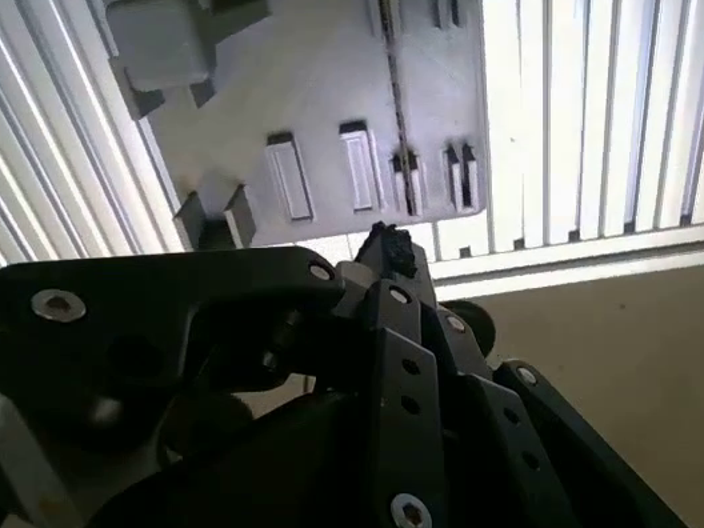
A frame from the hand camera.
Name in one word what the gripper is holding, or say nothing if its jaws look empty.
Nothing
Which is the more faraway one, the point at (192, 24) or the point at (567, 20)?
the point at (567, 20)
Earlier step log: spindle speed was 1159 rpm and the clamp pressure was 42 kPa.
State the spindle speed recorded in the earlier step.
The spindle speed was 1159 rpm.
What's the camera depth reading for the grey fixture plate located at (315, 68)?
31.7 cm
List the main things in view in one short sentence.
A black gripper with screws, a grey plate with slots and raised parts, a ridged silvery surface and a plain brownish area are in view.
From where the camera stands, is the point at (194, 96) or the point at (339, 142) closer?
the point at (194, 96)
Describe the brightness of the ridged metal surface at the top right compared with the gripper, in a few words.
Very bright, while the gripper is dark.
